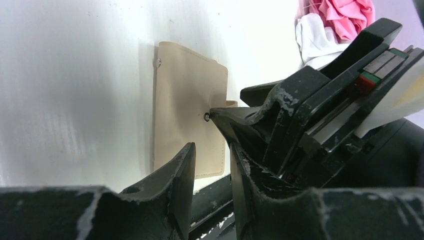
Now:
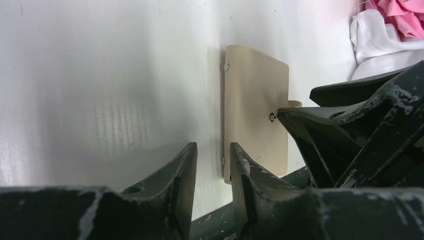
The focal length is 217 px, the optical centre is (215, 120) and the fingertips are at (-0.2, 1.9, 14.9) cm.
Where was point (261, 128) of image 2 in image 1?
[195, 128]
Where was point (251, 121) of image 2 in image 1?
[184, 121]
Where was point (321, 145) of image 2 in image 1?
[247, 145]
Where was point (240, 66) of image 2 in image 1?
[172, 63]
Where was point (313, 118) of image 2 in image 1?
[234, 118]
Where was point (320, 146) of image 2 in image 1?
[245, 145]
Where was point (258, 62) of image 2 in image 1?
[191, 60]
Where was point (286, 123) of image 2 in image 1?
[218, 123]
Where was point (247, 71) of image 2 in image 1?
[179, 69]
